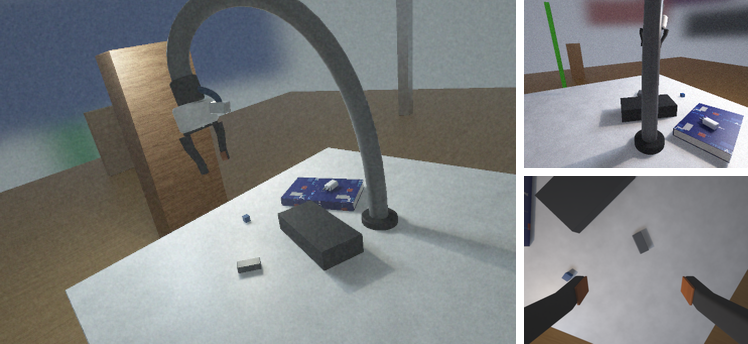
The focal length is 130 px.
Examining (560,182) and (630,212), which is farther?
(630,212)

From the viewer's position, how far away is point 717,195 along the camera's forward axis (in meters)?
0.371

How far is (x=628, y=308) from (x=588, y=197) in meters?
0.317

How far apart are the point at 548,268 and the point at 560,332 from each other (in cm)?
93.5

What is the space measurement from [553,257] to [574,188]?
0.189m

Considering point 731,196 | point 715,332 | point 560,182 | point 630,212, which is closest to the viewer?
point 560,182

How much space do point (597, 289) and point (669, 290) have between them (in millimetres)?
218

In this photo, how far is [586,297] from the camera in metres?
0.368

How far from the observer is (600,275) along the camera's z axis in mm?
365

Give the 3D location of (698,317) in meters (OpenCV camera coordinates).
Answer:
(0.204, 0.188, 0.410)

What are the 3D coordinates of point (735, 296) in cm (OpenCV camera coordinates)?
(88.6, 32.9, 112.2)

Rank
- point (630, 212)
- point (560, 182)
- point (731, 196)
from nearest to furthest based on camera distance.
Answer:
point (560, 182), point (630, 212), point (731, 196)

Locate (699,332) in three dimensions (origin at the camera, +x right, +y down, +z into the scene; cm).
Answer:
(20.9, 23.8, 41.6)

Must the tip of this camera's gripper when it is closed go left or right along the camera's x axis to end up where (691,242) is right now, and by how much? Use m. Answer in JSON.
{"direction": "right", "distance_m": 0.168}

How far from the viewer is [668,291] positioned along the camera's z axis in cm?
39.0

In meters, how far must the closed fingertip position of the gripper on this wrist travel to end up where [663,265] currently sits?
0.275

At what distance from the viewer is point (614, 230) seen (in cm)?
35.4

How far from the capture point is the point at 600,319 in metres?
0.379

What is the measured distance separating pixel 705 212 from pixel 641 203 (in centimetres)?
19.2

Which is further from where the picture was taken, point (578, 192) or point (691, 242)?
point (691, 242)

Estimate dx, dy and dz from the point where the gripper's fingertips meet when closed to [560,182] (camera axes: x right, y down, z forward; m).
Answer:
(-0.168, -0.195, 0.165)

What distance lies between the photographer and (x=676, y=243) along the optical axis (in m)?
0.375

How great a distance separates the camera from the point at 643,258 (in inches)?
14.60

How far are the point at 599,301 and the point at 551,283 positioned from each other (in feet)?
0.474

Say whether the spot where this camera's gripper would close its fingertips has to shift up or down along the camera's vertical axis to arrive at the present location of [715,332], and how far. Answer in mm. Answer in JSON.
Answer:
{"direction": "down", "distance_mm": 638}

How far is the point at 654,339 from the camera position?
0.403 meters
